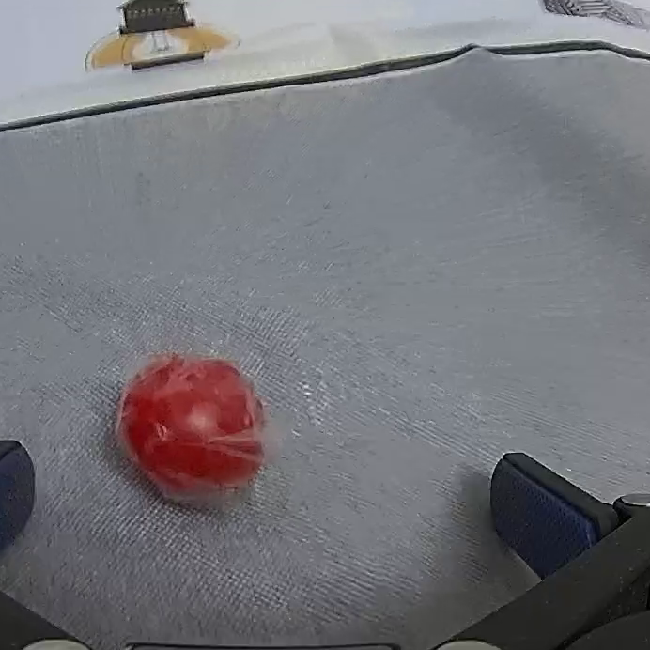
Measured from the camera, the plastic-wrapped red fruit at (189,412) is 136 mm away.
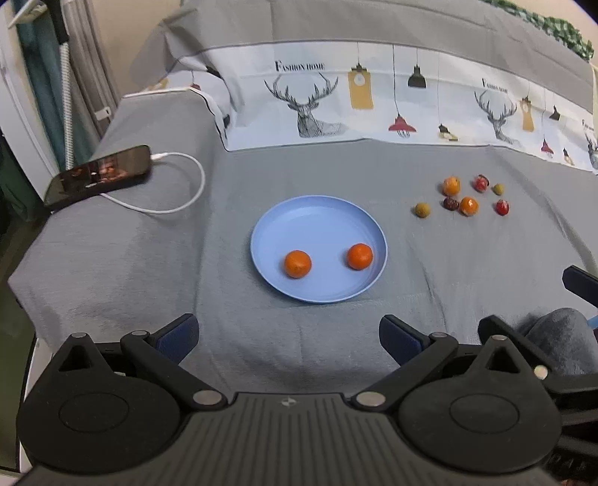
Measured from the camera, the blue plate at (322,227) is 442 mm away.
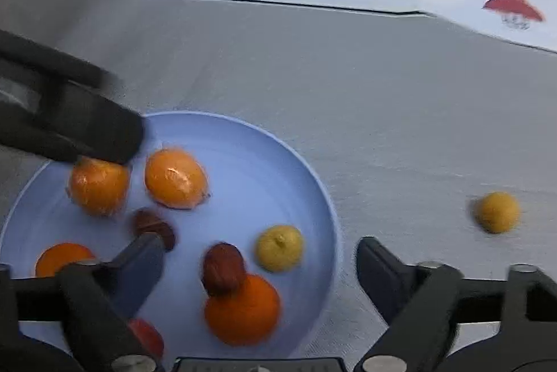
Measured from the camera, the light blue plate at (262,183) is 265 mm away.
